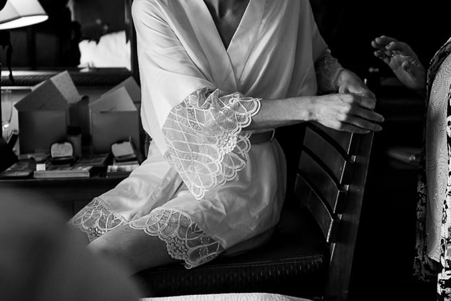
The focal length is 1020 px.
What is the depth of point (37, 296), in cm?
83.1
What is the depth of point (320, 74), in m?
2.108
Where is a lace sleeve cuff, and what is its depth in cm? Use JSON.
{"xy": [209, 137], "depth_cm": 187.3}
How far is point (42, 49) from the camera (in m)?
2.805
